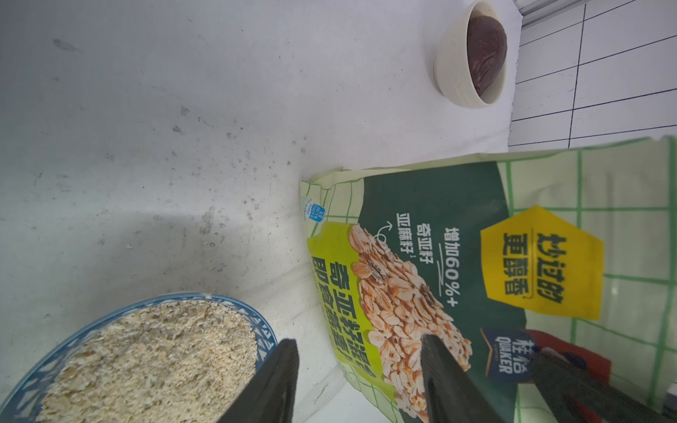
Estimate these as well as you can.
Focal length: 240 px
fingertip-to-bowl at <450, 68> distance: 0.305 m.
